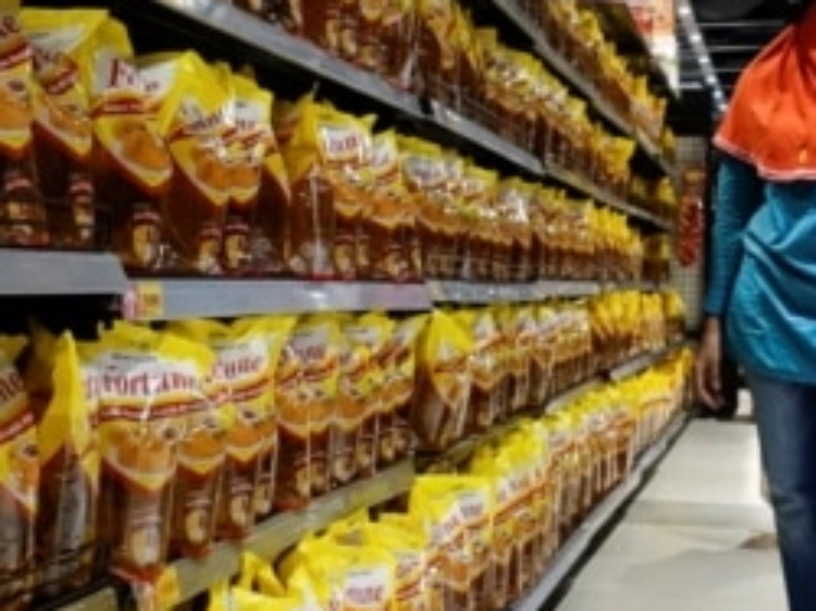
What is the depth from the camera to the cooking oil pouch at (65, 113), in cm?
157.8
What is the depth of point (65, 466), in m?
1.48
